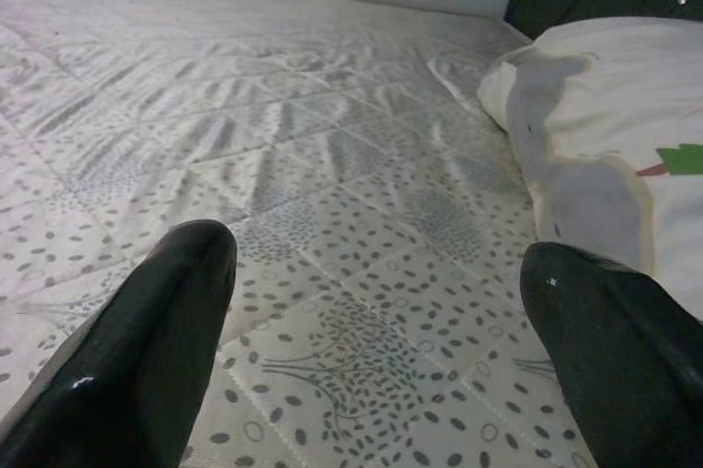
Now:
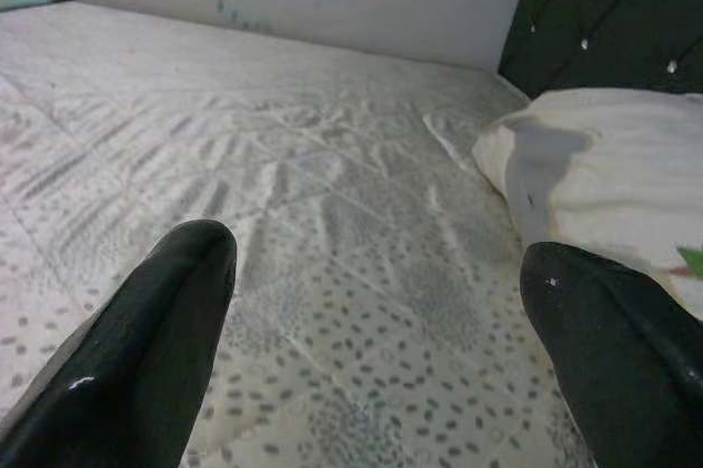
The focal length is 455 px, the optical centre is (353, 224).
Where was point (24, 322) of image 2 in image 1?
[51, 236]
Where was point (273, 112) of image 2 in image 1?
[276, 58]
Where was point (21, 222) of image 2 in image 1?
[39, 154]
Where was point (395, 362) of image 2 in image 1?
[400, 271]
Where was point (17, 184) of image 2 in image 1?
[31, 122]
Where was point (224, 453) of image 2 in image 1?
[243, 340]
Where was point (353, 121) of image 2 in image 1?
[357, 65]
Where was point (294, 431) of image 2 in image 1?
[306, 325]
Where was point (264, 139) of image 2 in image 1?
[268, 81]
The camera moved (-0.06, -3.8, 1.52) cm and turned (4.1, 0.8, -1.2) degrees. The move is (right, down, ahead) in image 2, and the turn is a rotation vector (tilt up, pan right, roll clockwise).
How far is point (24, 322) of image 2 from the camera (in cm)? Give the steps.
In image 1: (51, 236)
Lens distortion: small
Corrected for the turn = (51, 236) rotated by (-4.1, -0.8, 1.2) degrees = (40, 262)
Disparity in y = 262 − 322 = -60 px
Pixels from centre = 262 − 224 = 38 px
Depth = (focal length × move down − pixels from centre × move ahead) / disparity = (455 × (-3.8) − 38 × 1.52) / (-60) = (-1729 − 57.76) / (-60) = -1786.76 / (-60) = 29.8 cm
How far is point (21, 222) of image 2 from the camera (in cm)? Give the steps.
In image 1: (39, 154)
Lens distortion: small
Corrected for the turn = (39, 154) rotated by (-4.1, -0.8, 1.2) degrees = (34, 180)
Disparity in y = 180 − 222 = -42 px
Pixels from centre = 180 − 224 = -44 px
Depth = (focal length × move down − pixels from centre × move ahead) / disparity = (455 × (-3.8) − (-44) × 1.52) / (-42) = (-1729 − (-66.88)) / (-42) = -1662.12 / (-42) = 39.6 cm
